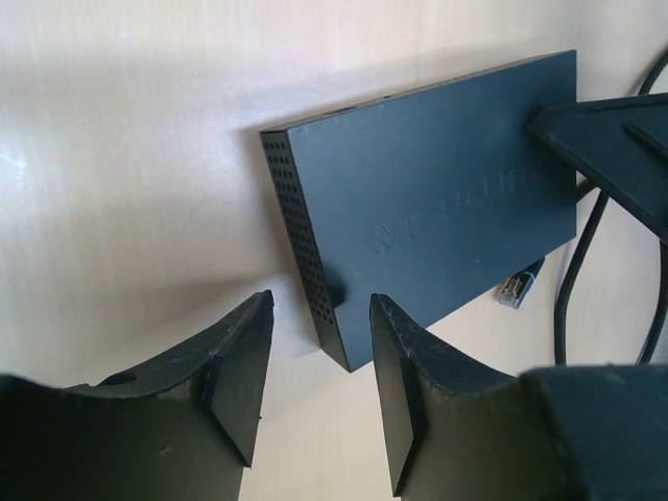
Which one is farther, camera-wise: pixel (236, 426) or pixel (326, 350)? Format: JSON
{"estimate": "pixel (326, 350)"}
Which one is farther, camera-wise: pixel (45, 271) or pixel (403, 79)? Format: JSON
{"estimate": "pixel (403, 79)"}
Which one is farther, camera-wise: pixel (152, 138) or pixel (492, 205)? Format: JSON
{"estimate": "pixel (492, 205)"}
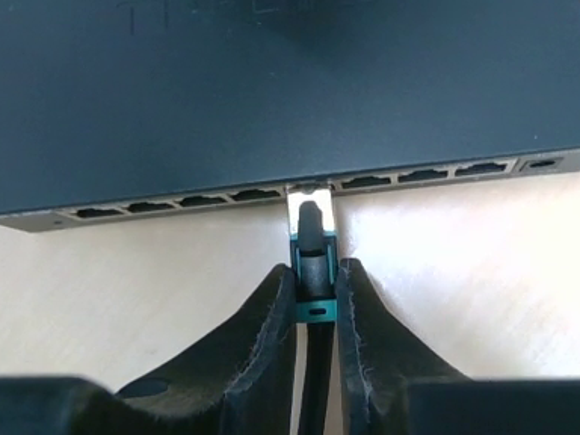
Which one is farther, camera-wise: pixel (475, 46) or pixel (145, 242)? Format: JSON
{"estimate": "pixel (145, 242)"}
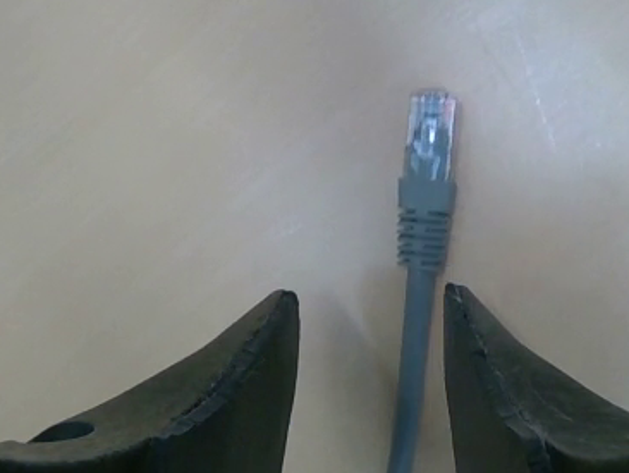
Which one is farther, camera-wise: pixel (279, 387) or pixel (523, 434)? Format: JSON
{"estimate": "pixel (279, 387)"}
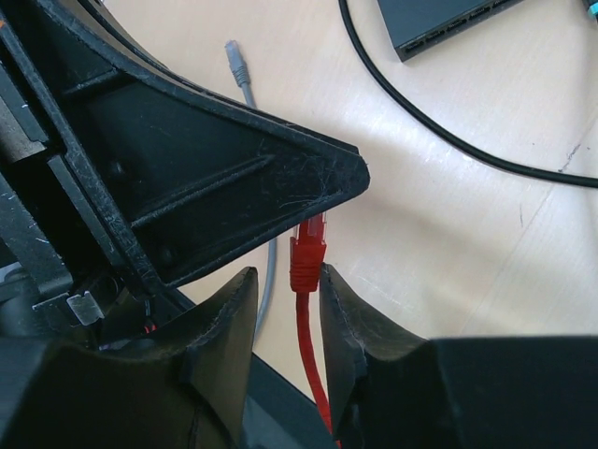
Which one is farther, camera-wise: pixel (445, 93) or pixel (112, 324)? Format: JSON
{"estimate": "pixel (112, 324)"}
